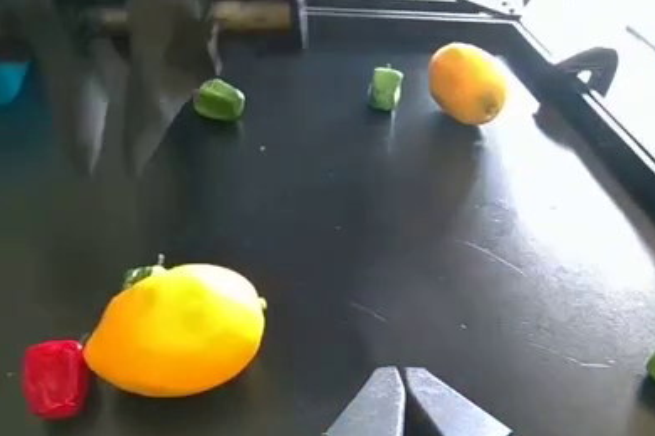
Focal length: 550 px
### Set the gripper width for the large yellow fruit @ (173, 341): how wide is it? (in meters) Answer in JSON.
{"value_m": 0.072}

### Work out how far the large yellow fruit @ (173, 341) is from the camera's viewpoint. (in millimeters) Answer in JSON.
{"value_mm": 228}

